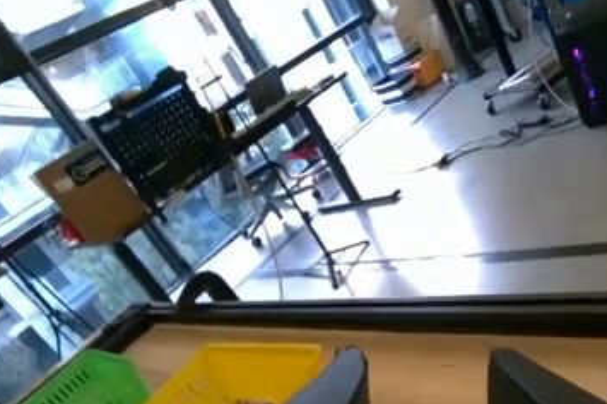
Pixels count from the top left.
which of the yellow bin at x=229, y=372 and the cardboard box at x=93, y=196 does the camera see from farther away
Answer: the cardboard box
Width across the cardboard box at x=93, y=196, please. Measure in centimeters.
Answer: about 27 cm
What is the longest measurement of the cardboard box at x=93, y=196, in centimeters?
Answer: about 38 cm
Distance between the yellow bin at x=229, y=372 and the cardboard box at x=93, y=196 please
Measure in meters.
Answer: about 2.12 m
